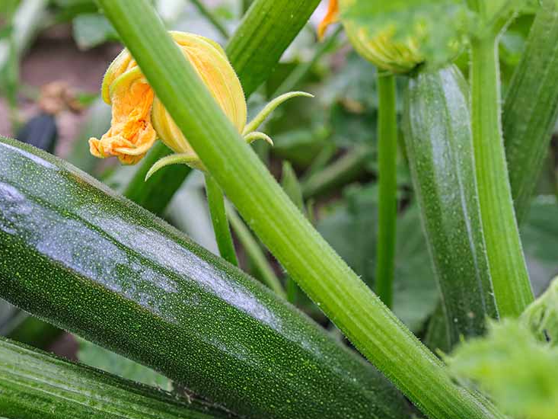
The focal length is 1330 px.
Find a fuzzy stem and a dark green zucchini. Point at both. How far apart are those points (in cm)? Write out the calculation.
Fuzzy stem: at (495, 178), depth ≈ 47.9 cm
Dark green zucchini: at (156, 299), depth ≈ 49.3 cm
Difference across the image ≈ 13.0 cm
Depth difference = 49.3 − 47.9 = 1.4 cm
Straight-line distance = √(difference across the image² + depth difference²) = √(13.0² + 1.4²) = 13.1 cm
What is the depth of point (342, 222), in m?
0.77
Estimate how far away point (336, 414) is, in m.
0.53
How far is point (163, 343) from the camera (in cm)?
49.9
